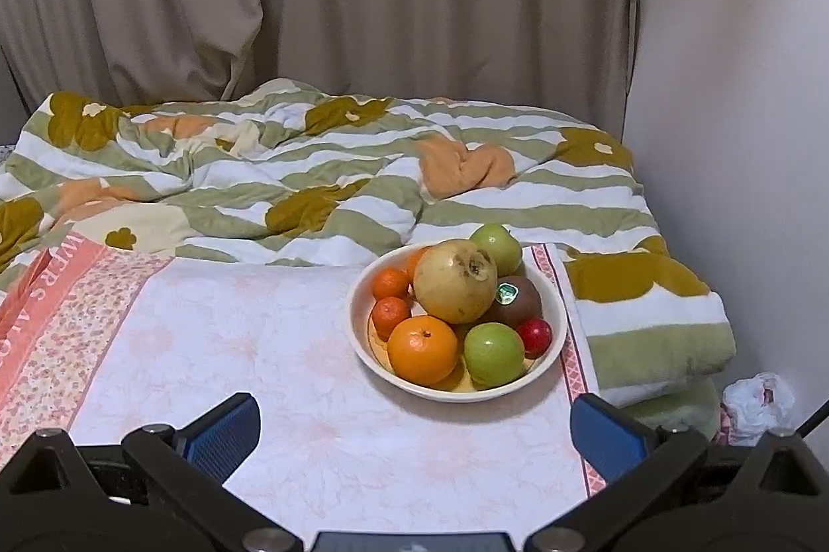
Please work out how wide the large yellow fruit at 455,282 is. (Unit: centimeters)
roughly 7.1 centimeters

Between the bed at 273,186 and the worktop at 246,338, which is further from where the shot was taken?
the bed

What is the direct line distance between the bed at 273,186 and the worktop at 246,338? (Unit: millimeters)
roughly 600 millimeters

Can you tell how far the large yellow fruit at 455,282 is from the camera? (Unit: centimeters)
roughly 39.4 centimeters

